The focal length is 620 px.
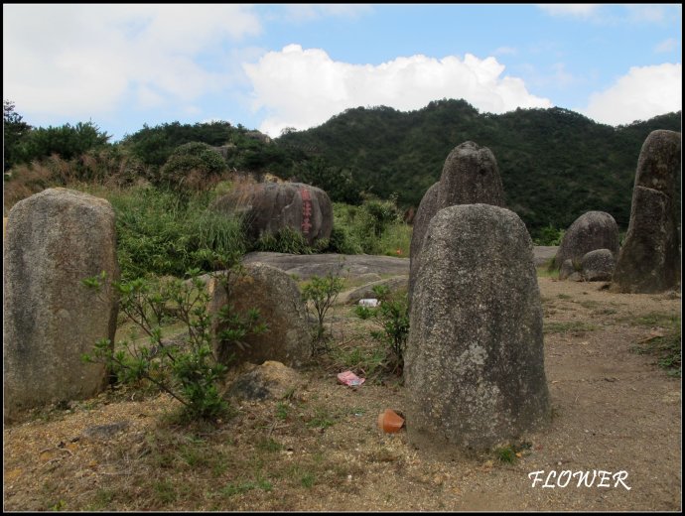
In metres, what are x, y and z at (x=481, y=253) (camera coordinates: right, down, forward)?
(0.75, -0.02, 3.30)

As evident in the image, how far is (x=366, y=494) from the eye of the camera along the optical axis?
2.89 meters

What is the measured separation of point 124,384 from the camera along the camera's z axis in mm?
4645

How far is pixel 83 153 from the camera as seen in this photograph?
15.1 metres

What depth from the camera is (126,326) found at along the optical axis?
7.34 m

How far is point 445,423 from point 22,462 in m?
2.35

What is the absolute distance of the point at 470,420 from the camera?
316 centimetres

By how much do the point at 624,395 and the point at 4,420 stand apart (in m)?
4.14

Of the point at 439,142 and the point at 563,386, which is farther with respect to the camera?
the point at 439,142

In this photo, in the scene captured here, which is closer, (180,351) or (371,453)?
(371,453)

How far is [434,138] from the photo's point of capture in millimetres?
33250

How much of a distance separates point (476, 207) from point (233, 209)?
1061 centimetres

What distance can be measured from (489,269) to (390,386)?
1.51 m

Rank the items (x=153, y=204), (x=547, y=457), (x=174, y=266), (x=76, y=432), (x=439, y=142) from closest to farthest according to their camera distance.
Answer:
(x=547, y=457)
(x=76, y=432)
(x=174, y=266)
(x=153, y=204)
(x=439, y=142)

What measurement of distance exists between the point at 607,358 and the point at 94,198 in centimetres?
424

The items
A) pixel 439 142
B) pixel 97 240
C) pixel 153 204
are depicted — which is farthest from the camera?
pixel 439 142

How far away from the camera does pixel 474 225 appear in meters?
3.33

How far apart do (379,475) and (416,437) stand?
33 cm

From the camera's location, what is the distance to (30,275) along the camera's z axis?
14.5 feet

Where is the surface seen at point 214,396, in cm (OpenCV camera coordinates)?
(-74, 80, 355)

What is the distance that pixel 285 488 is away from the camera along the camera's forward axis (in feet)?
9.65

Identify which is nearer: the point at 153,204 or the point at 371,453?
the point at 371,453

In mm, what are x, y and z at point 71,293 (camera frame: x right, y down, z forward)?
(-1938, 252, 4410)
